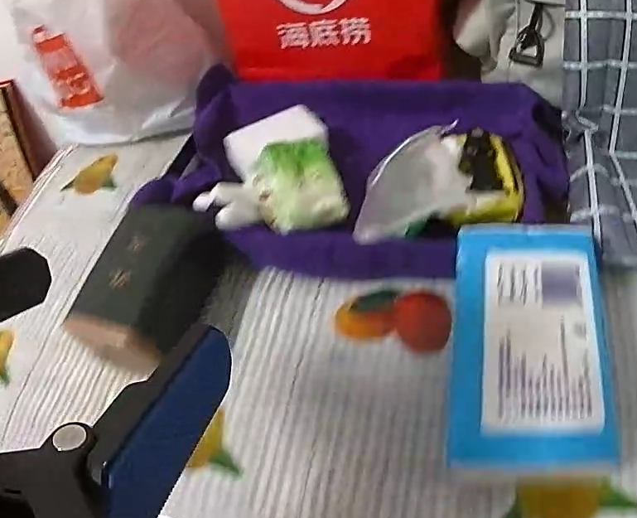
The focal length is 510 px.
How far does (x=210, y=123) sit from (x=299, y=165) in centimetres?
15.6

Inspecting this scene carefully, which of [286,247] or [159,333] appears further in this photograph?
[286,247]

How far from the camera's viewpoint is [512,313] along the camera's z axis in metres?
0.273

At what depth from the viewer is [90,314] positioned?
34.3 centimetres

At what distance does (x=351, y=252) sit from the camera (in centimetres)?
36.7

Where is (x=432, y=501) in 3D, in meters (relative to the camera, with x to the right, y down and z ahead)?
(0.059, 0.145, 0.273)

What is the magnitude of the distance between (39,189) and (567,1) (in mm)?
616

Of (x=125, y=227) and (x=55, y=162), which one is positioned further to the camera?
(x=55, y=162)

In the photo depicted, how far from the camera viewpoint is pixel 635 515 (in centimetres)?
22.8

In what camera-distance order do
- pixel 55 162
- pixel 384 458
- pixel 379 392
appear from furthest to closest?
pixel 55 162 → pixel 379 392 → pixel 384 458

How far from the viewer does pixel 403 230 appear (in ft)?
1.171

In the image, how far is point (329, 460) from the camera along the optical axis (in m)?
0.306

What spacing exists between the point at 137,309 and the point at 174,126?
11.08 inches

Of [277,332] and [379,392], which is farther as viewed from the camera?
[277,332]

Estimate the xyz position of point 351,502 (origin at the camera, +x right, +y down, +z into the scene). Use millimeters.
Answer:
(12, 147, 285)

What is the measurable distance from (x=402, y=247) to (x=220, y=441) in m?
0.186

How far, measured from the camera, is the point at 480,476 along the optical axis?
234mm

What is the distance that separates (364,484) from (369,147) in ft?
1.006

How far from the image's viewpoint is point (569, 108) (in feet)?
1.218

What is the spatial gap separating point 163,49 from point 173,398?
1.587ft

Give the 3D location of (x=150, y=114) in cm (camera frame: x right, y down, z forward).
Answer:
(-19.4, -15.1, 53.6)

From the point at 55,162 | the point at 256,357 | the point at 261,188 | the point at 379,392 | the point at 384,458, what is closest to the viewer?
the point at 384,458

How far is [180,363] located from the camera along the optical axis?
10.3cm
